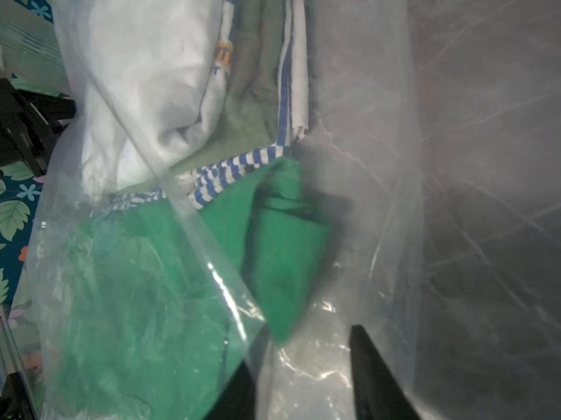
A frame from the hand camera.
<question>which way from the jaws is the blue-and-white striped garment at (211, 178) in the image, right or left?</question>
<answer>left</answer>
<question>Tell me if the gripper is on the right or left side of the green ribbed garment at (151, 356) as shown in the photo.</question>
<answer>right</answer>
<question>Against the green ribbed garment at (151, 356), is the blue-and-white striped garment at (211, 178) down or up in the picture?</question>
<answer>up</answer>
